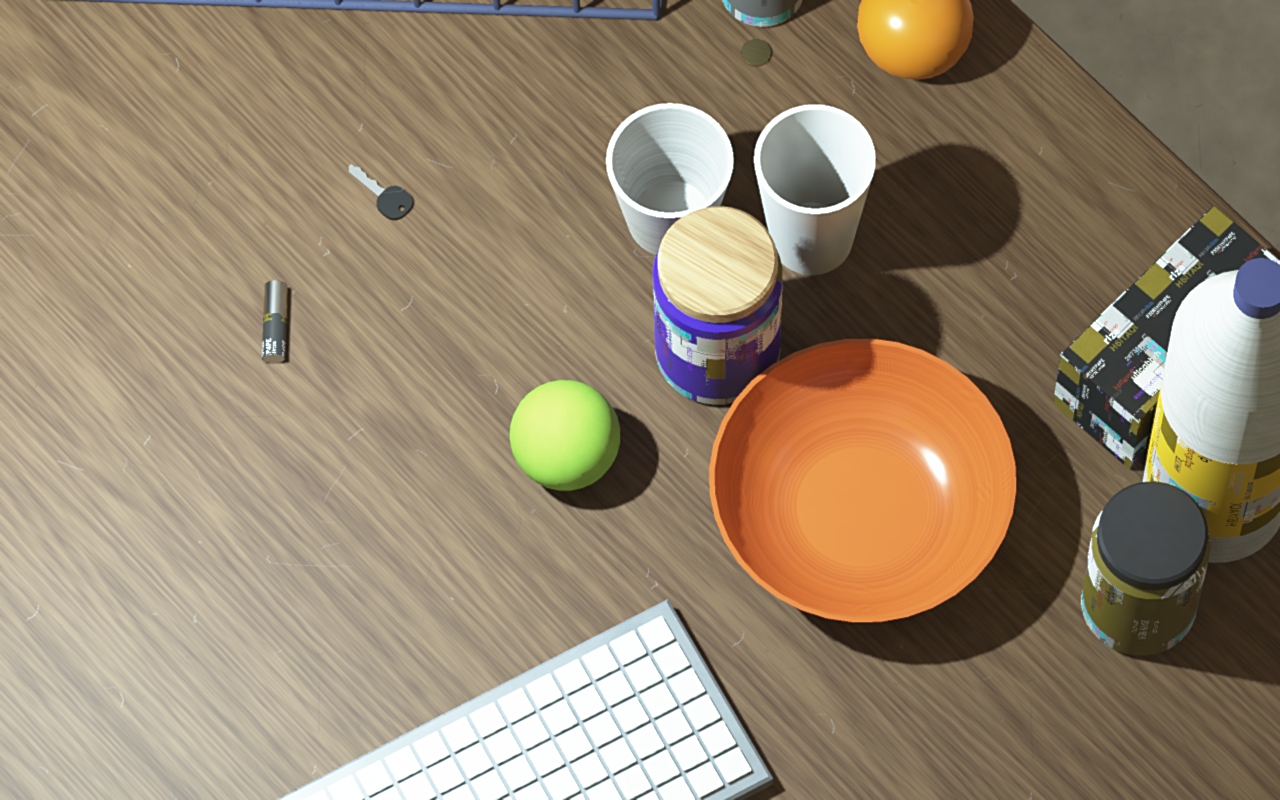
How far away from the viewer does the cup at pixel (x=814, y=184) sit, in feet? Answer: ~10.8 feet
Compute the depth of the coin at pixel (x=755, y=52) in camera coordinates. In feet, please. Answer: ~11.0 feet
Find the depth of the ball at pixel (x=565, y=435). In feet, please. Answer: ~10.5 feet
